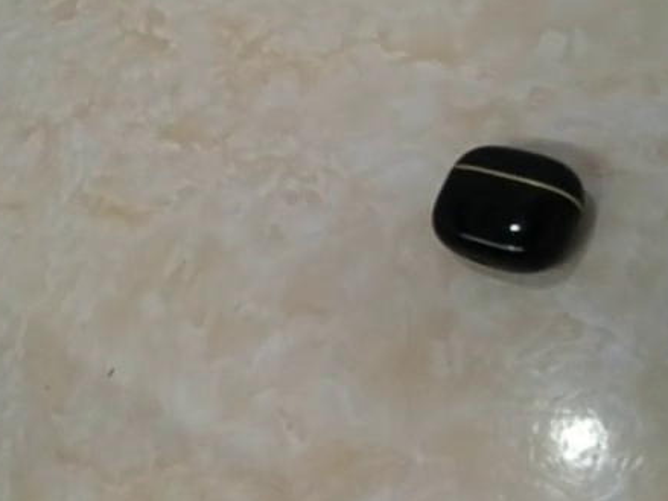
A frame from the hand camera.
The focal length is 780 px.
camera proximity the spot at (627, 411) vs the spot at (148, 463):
spot at (627, 411)
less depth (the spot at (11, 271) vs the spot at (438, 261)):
spot at (438, 261)
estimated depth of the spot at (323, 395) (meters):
0.304
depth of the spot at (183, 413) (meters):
0.333
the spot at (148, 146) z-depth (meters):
0.421
